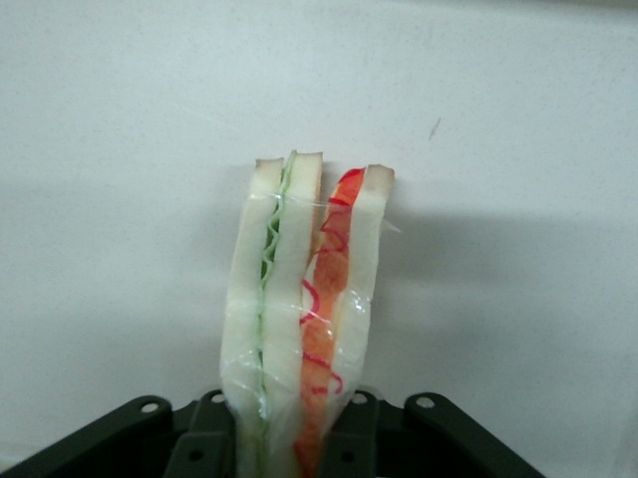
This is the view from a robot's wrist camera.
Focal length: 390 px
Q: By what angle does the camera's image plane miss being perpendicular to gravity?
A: 12°
